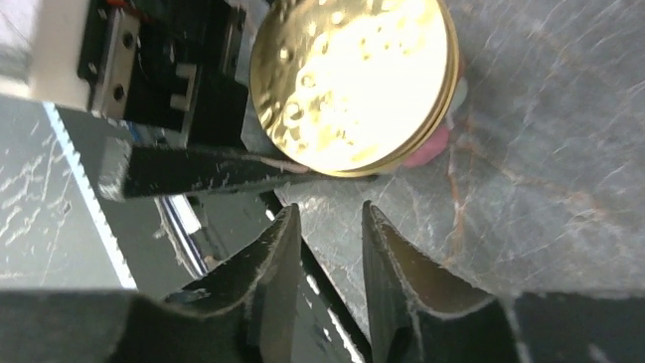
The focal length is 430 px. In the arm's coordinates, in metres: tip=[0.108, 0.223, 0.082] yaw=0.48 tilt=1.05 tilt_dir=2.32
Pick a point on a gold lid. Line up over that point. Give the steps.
Gold lid: at (354, 65)
Where the gripper would land: (395, 213)
Error right in the picture ≈ 0.006 m (as if seen from straight overhead; perspective puts the point's pixel left of the landing spot)
Error up in the picture ≈ 0.053 m
Picture right, in the arm's axes = (cos(yaw), sin(yaw)) = (cos(0.48), sin(0.48)) = (0.887, 0.462)
Picture up, in the arm's axes = (-sin(yaw), cos(yaw)) = (-0.462, 0.887)
Move = error right × picture right + error up × picture up = 0.006 × (0.887, 0.462) + 0.053 × (-0.462, 0.887) = (-0.019, 0.050) m
New position = tip + move = (0.108, 0.223) + (-0.019, 0.050) = (0.089, 0.273) m
Distance to move = √((-0.019)² + 0.050²) = 0.053 m
Already lined up (within 0.02 m)? 0.053 ≥ 0.02, so no
